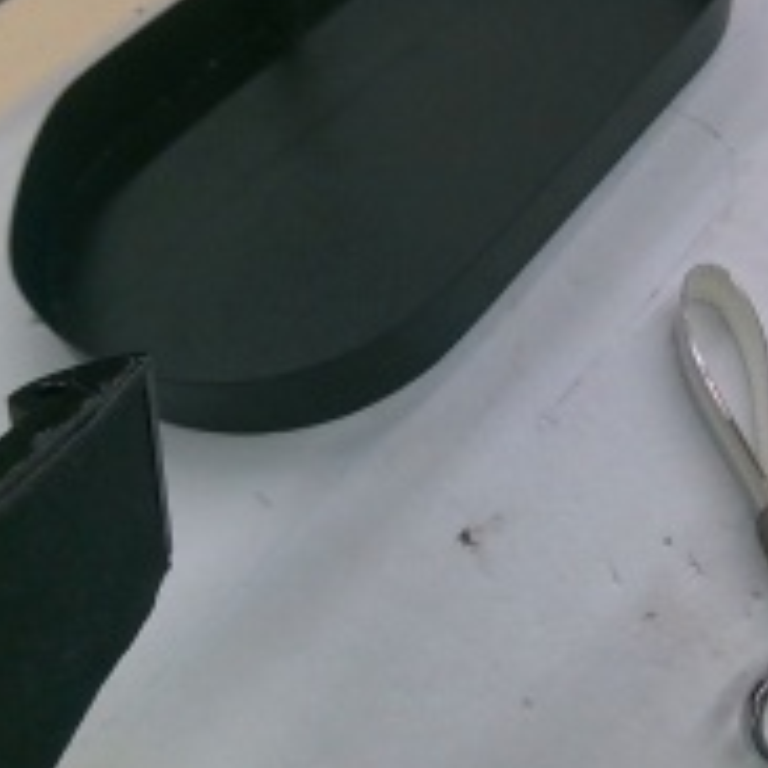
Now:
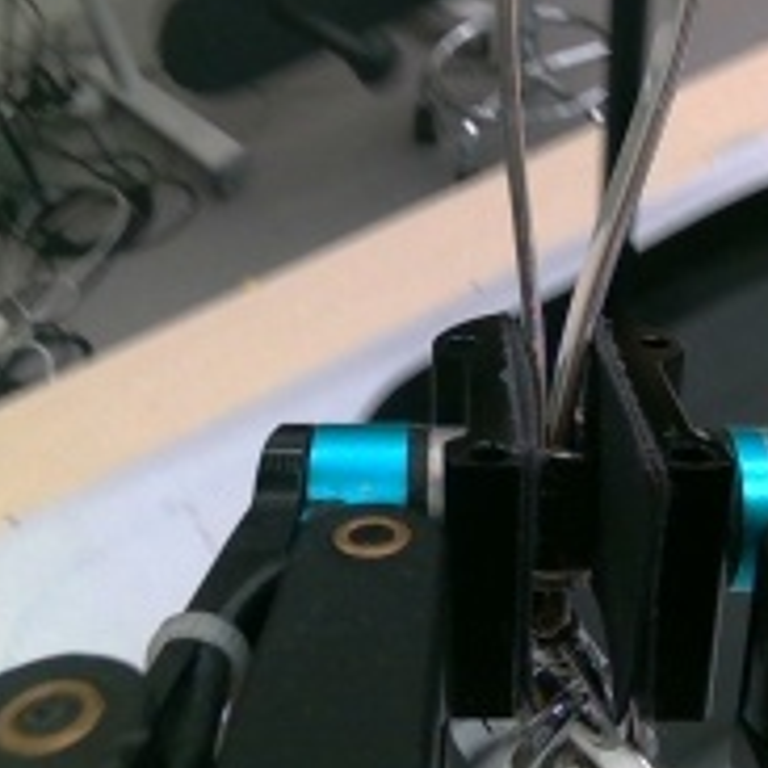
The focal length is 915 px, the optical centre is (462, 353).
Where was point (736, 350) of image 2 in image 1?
[404, 11]
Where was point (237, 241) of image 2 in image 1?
out of view
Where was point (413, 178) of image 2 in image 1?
hidden
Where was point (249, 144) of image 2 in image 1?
out of view
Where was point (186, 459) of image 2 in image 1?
out of view
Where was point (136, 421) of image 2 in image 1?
out of view
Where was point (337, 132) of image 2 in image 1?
out of view
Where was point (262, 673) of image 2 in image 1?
on the gripper
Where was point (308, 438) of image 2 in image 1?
on the gripper
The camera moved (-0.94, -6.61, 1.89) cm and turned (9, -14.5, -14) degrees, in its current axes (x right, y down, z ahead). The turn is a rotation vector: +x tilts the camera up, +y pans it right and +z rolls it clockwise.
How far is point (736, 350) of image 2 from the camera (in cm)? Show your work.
In image 1: (404, 11)
Lens distortion: small
Without the rotation = (404, 11) rotated by (-9, 14.5, 14) degrees = (700, 184)
Shift in y = 184 - 350 = -166 px
Pixels from centre = 184 - 353 = -169 px
Depth = (focal length × move down - pixels from centre × move ahead) / shift = (915 × (-6.61) - (-169) × 1.89) / (-166) = (-6048.15 - (-319.41)) / (-166) = -5728.74 / (-166) = 34.5 cm
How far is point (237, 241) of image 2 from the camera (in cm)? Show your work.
In image 1: out of view, so can't triangulate
Depth by eye ≈ 147.1 cm
